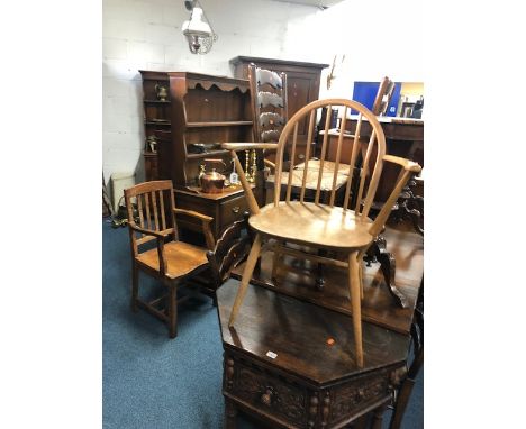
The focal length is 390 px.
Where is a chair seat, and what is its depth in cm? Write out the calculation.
Position in the image: (313, 225)
Endpoints: (251, 216), (372, 237)
Span in the image = √((372 - 251)² + (237 - 216)²) = 123 px
Physical span ≈ 43.9 cm
Depth = focal length · physical span / span in the image = 390 · 43.9 / 123 = 139.2 cm
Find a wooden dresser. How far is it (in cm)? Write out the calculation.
Position in the image: (192, 129)
Endpoints: (186, 72), (215, 237)
Span in the image = √((215 - 186)² + (237 - 72)²) = 168 px
Physical span ≈ 125.5 cm
Depth = focal length · physical span / span in the image = 390 · 125.5 / 168 = 291.3 cm
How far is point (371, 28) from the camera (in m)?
4.09
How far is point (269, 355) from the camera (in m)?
1.27
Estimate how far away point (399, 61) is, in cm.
400.5
